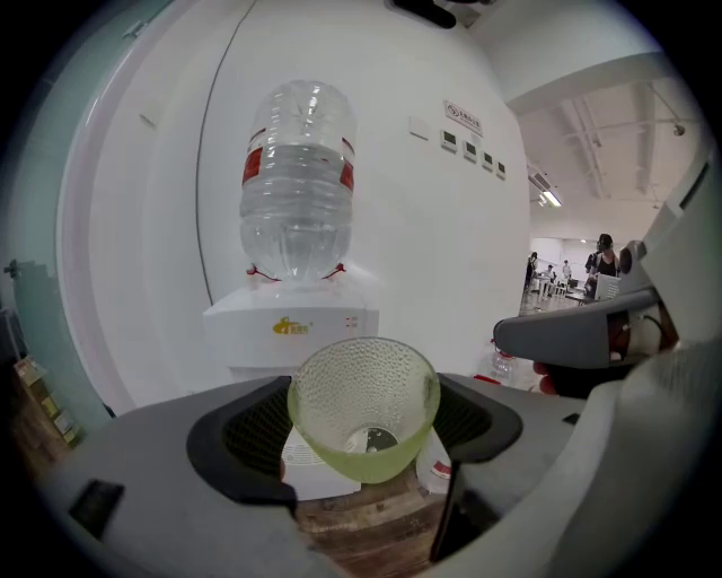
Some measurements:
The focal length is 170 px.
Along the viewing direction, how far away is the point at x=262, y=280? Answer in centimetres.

31.7

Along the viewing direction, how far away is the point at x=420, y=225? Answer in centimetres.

60.8

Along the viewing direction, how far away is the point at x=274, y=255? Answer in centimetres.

29.7

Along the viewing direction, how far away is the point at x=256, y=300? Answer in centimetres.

26.8

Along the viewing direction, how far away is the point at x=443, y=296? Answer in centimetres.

70.9

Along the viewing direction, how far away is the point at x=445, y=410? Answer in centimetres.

7.6

